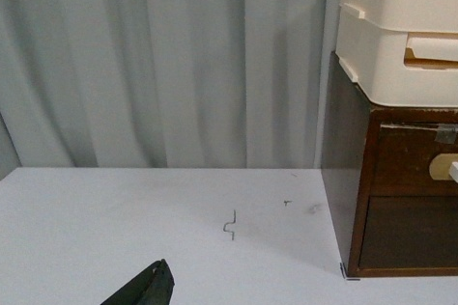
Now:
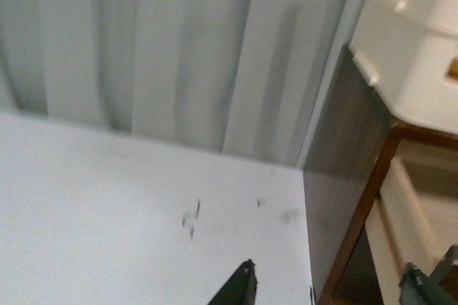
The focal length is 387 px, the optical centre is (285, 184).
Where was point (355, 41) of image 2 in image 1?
[338, 49]
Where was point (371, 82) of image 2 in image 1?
[354, 79]
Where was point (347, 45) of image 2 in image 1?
[333, 53]
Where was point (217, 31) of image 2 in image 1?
[223, 64]
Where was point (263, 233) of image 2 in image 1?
[293, 226]
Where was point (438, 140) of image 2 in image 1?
[411, 114]
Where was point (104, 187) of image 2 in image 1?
[154, 213]
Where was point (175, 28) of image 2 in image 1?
[188, 70]
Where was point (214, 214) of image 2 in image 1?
[249, 218]
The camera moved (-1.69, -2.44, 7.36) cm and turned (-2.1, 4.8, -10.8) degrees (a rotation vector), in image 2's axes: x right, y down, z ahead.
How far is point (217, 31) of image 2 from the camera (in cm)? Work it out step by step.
In image 1: (223, 64)
Lens distortion: small
Without the rotation = (223, 64) rotated by (2.1, -4.8, 10.8) degrees = (214, 34)
Disparity in x = 214 - 217 = -3 px, too small to triangulate
Depth by eye ≈ 50.8 cm
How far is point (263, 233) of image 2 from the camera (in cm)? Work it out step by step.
In image 1: (293, 226)
Lens distortion: small
Without the rotation = (293, 226) rotated by (2.1, -4.8, 10.8) degrees = (254, 210)
Disparity in y = 210 - 233 = -23 px
Pixels from centre = 210 - 184 = 26 px
Depth = (focal length * move down - pixels from centre * move ahead) / disparity = (387 * (-2.44) - 26 * 7.36) / (-23) = (-944.28 - 191.36) / (-23) = -1135.64 / (-23) = 49.4 cm
